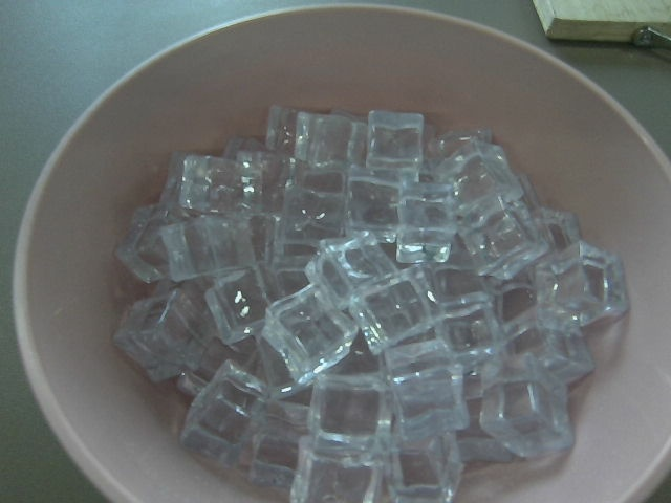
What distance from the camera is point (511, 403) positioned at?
17.3cm

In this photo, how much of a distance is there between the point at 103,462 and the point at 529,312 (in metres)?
0.16

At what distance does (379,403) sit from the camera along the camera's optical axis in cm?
17.4

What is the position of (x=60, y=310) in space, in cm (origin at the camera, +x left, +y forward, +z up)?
(8.7, 15.4, -1.8)

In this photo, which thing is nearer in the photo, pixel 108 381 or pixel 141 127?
pixel 108 381

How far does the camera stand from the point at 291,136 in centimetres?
22.5

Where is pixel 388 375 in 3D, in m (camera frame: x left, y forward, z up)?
(-0.019, 0.178, -0.044)

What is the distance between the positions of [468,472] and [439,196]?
11.1 centimetres

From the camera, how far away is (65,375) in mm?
140

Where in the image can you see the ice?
(356, 303)

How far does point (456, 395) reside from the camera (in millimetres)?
174

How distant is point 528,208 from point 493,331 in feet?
0.20

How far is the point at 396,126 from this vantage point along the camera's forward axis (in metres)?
0.22

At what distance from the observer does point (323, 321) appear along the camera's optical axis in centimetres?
18.6

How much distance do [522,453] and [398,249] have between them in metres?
0.09

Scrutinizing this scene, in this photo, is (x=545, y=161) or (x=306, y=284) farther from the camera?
(x=545, y=161)

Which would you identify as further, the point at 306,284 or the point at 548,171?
the point at 548,171

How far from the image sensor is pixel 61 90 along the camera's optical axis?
310 millimetres
